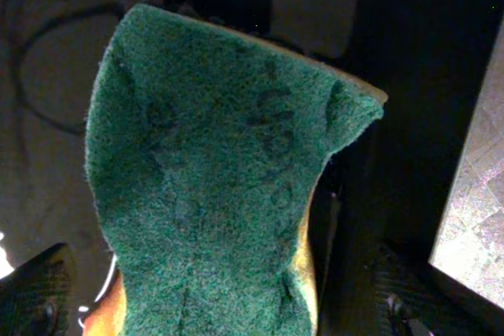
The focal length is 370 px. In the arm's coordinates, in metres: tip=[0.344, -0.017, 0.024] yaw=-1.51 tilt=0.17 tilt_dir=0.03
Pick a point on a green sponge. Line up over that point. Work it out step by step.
Green sponge: at (213, 176)
Spot straight below the gripper: (223, 259)
Error right in the image ≈ -0.003 m
Error up in the image ≈ 0.022 m
Image right, in the arm's axes = (cos(yaw), sin(yaw)) = (cos(-1.51), sin(-1.51)) = (0.061, -0.998)
Image up, in the arm's axes = (-sin(yaw), cos(yaw)) = (0.998, 0.061)
Move = error right · image right + error up · image up = -0.003 · (0.061, -0.998) + 0.022 · (0.998, 0.061) = (0.022, 0.004) m
New position = tip + move = (0.344, -0.017) + (0.022, 0.004) = (0.366, -0.013) m
Length of the move = √(0.022² + 0.004²) = 0.022 m
Lined up to begin with (within 0.02 m)? 0.022 ≥ 0.02, so no
